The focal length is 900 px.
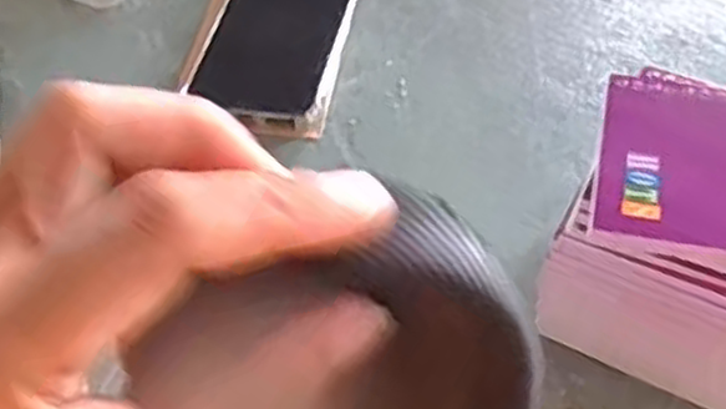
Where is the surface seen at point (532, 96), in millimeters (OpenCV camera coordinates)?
(94, -60, 507)

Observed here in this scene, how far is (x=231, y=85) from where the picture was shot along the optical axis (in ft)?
1.663

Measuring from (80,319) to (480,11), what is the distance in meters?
0.451

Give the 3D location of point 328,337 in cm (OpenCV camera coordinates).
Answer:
(-0.7, 2.6, 17.5)

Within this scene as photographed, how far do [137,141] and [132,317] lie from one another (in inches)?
1.34

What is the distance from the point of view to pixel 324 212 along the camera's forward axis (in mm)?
160

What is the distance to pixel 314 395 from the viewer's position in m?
0.175

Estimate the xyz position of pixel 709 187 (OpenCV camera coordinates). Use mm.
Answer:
(126, -6, 336)

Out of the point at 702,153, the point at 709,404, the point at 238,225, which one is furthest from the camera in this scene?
the point at 709,404

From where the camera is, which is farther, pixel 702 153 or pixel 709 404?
pixel 709 404

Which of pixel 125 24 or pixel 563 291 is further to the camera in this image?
pixel 125 24

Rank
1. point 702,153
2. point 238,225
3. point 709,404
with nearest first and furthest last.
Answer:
1. point 238,225
2. point 702,153
3. point 709,404

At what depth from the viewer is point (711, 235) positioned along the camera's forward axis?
0.325m

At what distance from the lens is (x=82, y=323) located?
14.2 cm

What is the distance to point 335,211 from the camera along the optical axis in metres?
0.161

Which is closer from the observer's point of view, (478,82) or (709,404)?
(709,404)

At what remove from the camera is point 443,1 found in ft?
1.844

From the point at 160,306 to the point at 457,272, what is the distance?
5.8 cm

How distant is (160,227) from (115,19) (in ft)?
1.518

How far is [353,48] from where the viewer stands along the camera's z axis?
536 mm

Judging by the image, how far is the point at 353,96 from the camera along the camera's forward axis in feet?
1.693

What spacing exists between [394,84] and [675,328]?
21.3 centimetres

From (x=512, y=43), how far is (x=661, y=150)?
206mm
